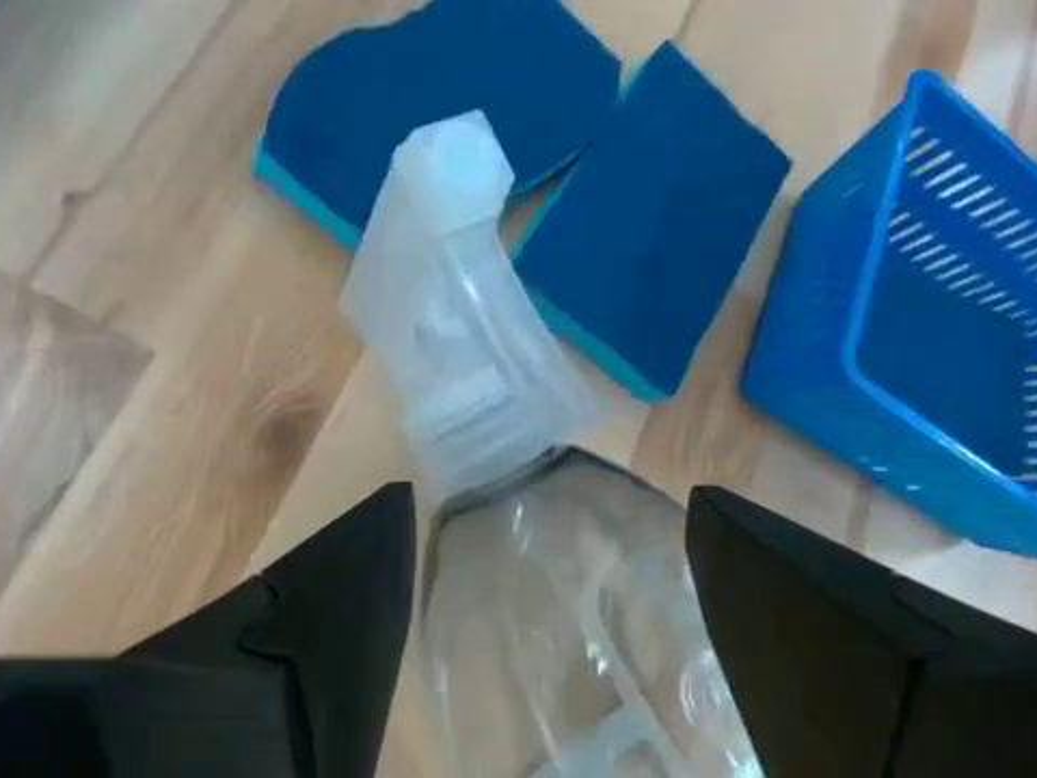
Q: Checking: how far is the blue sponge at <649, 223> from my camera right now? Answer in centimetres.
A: 22.1 cm
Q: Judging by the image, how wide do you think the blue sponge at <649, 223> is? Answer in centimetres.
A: 6.2 cm
